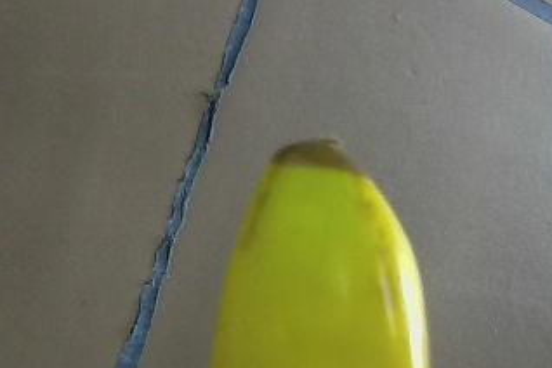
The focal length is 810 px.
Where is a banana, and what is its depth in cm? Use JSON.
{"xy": [320, 363], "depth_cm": 16.0}
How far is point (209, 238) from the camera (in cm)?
35.2
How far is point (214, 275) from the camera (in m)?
0.35
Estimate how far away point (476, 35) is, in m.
0.43
